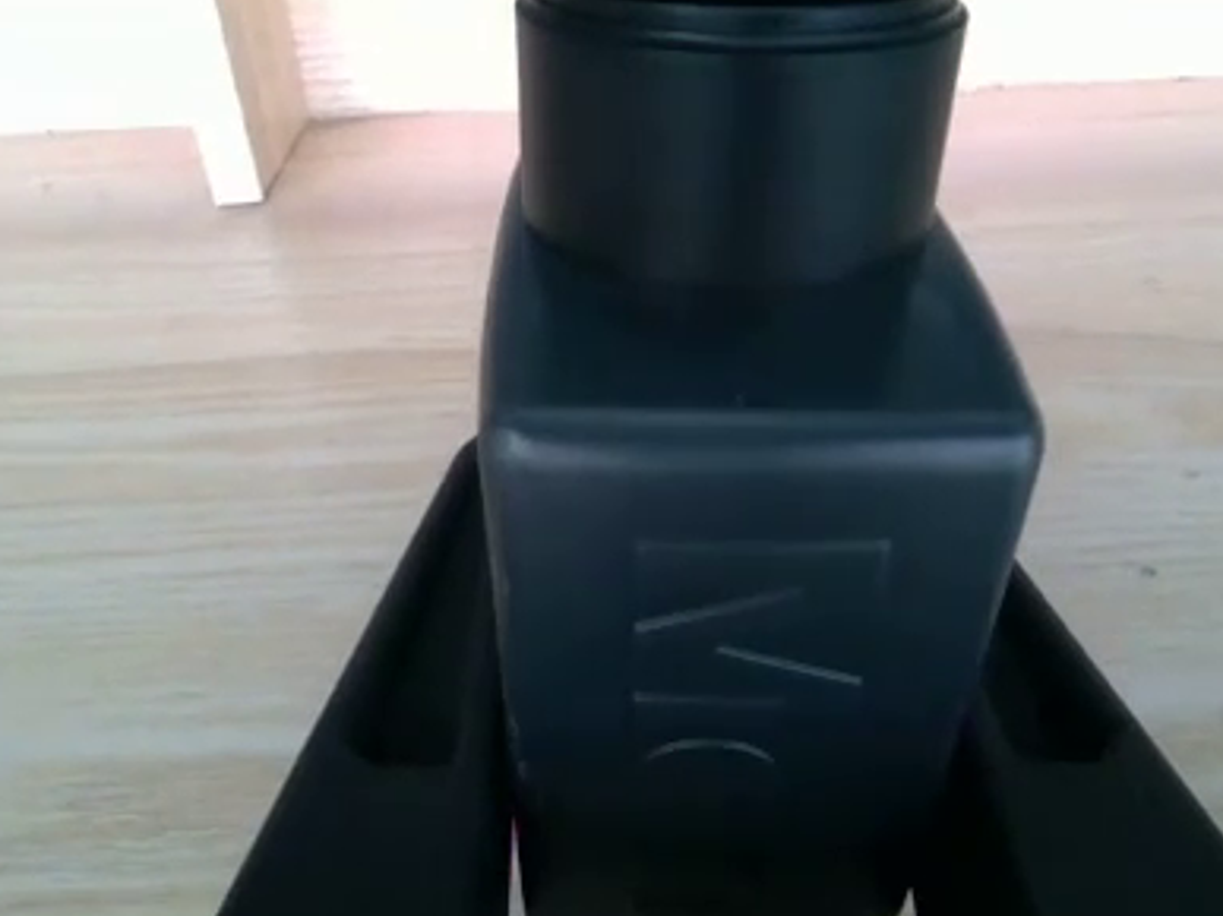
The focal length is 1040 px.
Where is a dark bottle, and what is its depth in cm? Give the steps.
Pixel: (766, 431)
Opposite edges: (481, 469), (1034, 469)
Apparent span = 1034 - 481 = 553 px
Real span ~ 3.4 cm
Depth = focal length * real span / apparent span = 1040 * 3.4 / 553 = 6.4 cm
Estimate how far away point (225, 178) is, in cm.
38.0
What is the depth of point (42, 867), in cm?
16.2
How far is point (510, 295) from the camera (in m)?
0.072
